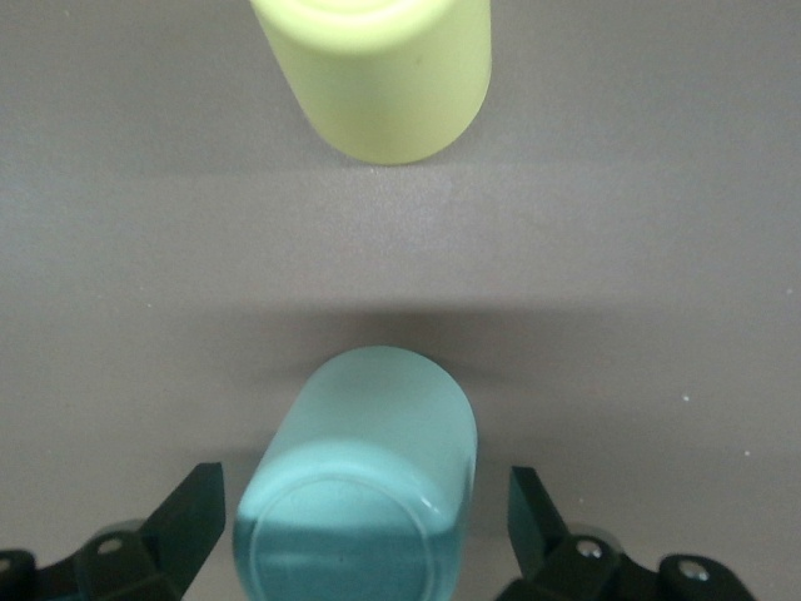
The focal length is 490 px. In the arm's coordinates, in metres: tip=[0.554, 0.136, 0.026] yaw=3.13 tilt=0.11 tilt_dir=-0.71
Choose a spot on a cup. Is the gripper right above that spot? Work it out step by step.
Cup: pixel (364, 488)
Where the gripper would land: (371, 478)
Offset right in the image ~ 0.007 m
Offset up in the image ~ 0.020 m (measured parallel to the ground, though from here the point appears below the landing spot)
Image right, in the arm's axes = (cos(yaw), sin(yaw)) = (cos(3.13), sin(3.13)) = (-1.000, 0.012)
Image up, in the arm's axes = (-sin(yaw), cos(yaw)) = (-0.012, -1.000)
Move = offset right * image right + offset up * image up = 0.007 * (-1.000, 0.012) + 0.020 * (-0.012, -1.000) = (-0.007, -0.020) m
Target = tip + move = (0.554, 0.136) + (-0.007, -0.020) = (0.547, 0.116) m
Distance to move = sqrt((-0.007)**2 + (-0.020)**2) = 0.021 m
Lined up (within 0.02 m)? 0.021 >= 0.02, so no
